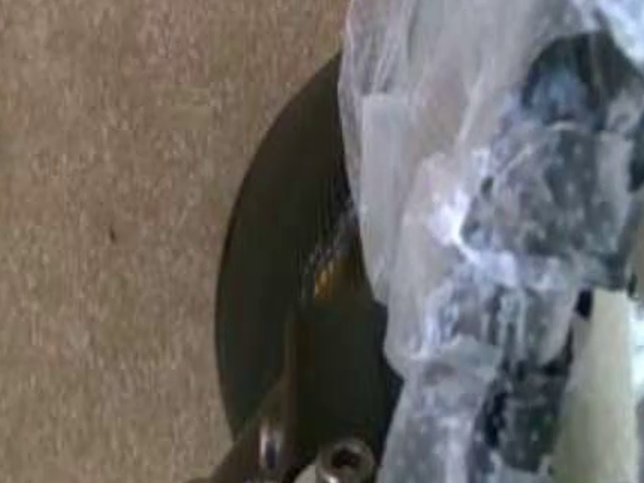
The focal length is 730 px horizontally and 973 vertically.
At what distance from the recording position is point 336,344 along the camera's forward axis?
0.132 meters

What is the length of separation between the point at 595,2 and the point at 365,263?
60 millimetres

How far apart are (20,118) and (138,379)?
0.112 meters

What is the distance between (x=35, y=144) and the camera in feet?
1.164

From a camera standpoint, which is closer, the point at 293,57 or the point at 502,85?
the point at 502,85

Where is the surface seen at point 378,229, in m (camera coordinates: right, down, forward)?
(0.010, -0.002, 0.135)

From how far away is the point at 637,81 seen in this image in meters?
0.090

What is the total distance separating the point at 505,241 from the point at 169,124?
306 mm

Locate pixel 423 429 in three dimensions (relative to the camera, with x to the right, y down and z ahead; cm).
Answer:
(1.3, 1.8, 9.2)

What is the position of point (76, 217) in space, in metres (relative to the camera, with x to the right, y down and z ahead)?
(-0.122, -0.009, 0.360)

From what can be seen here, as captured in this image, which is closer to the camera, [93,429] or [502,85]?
[502,85]

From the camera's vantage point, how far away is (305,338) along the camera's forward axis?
5.25 inches

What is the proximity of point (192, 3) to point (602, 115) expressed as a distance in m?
0.320

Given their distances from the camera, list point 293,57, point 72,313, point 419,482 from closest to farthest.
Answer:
point 419,482 → point 72,313 → point 293,57

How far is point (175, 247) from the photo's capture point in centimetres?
37.6

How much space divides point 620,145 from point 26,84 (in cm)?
32.4

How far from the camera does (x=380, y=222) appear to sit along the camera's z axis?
135 mm

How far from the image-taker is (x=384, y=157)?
0.135m

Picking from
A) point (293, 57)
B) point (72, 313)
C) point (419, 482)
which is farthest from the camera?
point (293, 57)

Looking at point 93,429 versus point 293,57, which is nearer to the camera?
point 93,429

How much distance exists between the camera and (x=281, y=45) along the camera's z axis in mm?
398

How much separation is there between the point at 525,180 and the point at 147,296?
0.303 m

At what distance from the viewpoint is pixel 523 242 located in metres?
0.091
